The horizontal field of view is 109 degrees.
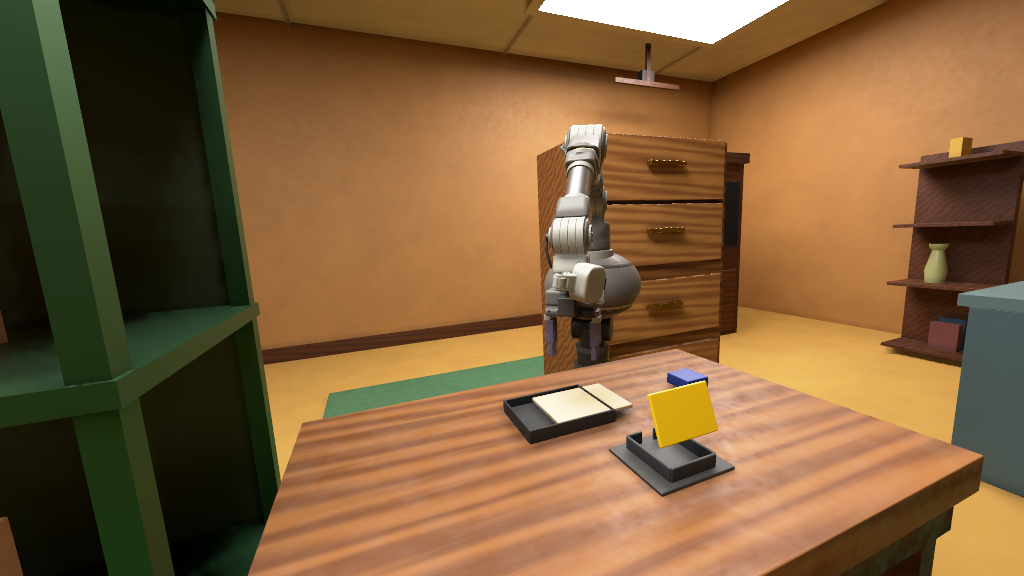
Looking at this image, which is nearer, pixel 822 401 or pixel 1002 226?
pixel 822 401

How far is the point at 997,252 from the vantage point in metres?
2.59

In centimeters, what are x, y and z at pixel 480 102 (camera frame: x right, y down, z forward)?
(-33.2, -195.5, 386.6)

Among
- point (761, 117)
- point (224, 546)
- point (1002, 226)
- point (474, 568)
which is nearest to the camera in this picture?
point (474, 568)

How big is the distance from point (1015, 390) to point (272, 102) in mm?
4844

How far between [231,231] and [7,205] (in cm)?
29.8

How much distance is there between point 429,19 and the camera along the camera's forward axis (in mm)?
3248

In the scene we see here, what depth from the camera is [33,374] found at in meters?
0.34

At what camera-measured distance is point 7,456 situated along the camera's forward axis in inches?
23.92

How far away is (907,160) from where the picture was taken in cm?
326.5

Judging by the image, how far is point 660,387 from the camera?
2.768 feet

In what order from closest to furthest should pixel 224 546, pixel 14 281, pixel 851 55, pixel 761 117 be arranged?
pixel 14 281, pixel 224 546, pixel 851 55, pixel 761 117

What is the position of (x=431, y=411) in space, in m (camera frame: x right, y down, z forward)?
(-0.171, 0.262, 0.778)

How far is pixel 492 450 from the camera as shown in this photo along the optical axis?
62.7 centimetres

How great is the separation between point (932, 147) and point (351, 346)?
17.995 feet

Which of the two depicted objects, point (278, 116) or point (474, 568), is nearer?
point (474, 568)

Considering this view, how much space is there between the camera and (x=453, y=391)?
100.92 inches

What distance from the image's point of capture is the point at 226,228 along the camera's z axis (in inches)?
25.93

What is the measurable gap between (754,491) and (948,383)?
3.15m

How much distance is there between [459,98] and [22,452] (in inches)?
152.98

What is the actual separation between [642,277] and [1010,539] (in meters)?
1.49

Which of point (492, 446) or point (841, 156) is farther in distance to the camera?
point (841, 156)

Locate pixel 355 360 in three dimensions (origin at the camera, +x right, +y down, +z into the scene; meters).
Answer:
(-1.445, 0.669, 3.386)
